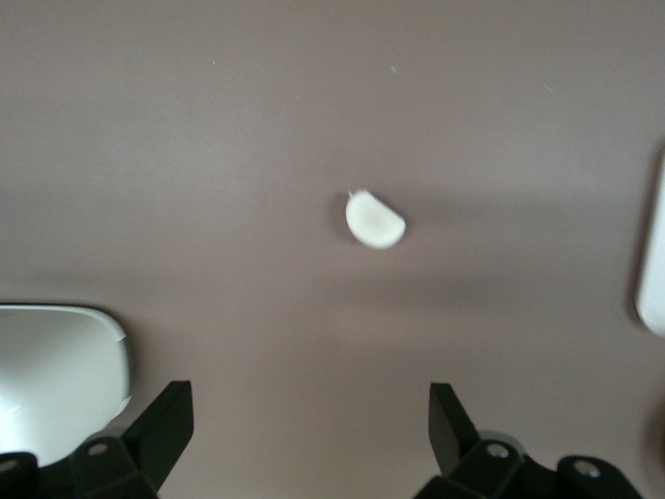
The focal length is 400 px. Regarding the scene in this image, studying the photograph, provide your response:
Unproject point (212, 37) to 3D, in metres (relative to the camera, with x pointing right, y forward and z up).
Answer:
(-0.124, 0.401, 0.217)

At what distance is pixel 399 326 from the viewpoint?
459 mm

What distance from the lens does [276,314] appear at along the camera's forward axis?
0.45m

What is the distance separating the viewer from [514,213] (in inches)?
17.38

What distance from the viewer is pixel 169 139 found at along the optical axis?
41.6 centimetres

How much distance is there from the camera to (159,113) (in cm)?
41.1

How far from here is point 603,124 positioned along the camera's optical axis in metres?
0.43

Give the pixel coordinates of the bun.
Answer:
(374,220)

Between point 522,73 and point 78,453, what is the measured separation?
18.64 inches

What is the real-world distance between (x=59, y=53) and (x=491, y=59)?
43.7cm

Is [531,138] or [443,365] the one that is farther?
[443,365]

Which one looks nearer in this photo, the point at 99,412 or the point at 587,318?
the point at 99,412

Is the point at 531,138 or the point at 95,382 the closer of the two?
the point at 95,382

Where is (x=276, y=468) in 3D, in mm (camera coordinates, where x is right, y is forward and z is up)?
(-71, 483, -259)

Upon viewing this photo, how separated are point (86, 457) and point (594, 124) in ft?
1.67

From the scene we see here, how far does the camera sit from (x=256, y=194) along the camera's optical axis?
0.43 m

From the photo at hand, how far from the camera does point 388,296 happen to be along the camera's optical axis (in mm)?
453

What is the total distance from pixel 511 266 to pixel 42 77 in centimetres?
53.1
